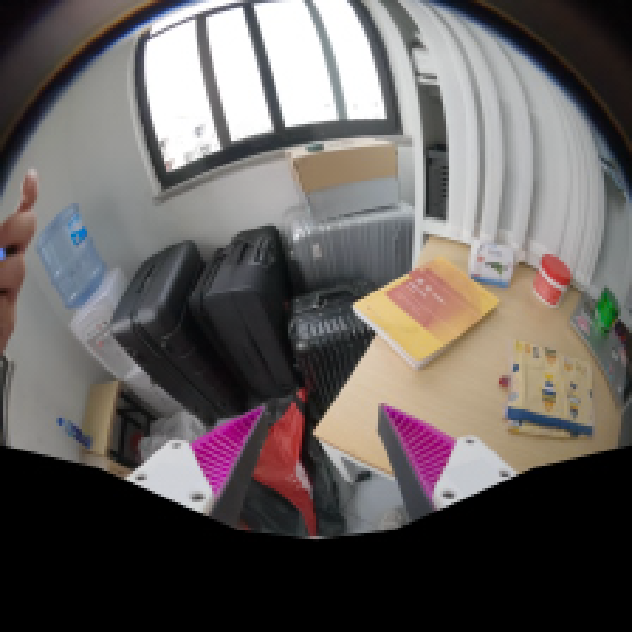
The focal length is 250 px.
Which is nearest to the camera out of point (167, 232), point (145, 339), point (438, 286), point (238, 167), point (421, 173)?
point (438, 286)

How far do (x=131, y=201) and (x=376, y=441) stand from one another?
1.184 m

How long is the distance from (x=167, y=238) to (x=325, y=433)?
1023 millimetres

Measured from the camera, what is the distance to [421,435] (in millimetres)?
104

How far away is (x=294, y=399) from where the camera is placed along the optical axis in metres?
0.941

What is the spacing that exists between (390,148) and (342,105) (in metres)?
0.456

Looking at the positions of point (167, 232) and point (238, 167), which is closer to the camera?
point (238, 167)

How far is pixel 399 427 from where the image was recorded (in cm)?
11.6

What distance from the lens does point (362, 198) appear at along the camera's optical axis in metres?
0.739

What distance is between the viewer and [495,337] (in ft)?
1.128

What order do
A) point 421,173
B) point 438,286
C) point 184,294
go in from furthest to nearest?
1. point 184,294
2. point 421,173
3. point 438,286

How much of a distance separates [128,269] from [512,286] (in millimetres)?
1458

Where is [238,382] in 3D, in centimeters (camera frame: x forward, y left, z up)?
(96.5, 32.4, -27.8)

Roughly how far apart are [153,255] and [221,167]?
46.0cm

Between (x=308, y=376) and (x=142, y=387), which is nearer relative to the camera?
(x=308, y=376)

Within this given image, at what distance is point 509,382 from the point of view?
27.8cm

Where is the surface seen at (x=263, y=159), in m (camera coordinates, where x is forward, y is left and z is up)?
(0.798, 0.203, 0.600)

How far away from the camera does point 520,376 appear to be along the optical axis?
0.276 m

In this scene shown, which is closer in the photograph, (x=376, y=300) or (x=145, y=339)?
(x=376, y=300)

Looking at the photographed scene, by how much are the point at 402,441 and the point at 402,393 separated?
0.229m

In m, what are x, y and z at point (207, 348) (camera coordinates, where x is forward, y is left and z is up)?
(0.784, 0.374, -0.113)

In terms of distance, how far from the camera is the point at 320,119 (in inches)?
32.36

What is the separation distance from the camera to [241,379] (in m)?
0.948
